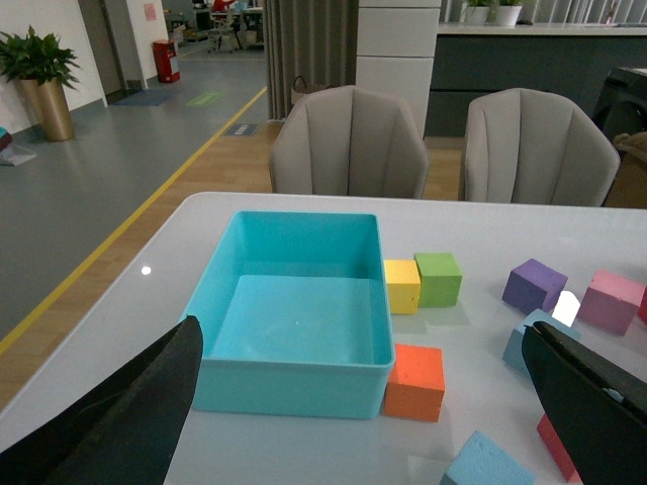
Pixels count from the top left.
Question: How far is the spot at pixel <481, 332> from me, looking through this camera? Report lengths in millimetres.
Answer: 576 millimetres.

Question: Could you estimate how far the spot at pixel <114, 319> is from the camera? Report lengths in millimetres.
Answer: 603 millimetres.

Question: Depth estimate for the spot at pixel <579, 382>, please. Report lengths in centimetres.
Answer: 8.1 centimetres.

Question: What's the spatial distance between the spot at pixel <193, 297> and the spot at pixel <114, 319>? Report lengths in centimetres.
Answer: 20.9 centimetres.

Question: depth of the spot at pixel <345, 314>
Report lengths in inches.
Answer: 23.7 inches.

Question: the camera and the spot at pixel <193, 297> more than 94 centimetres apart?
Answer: Nope.

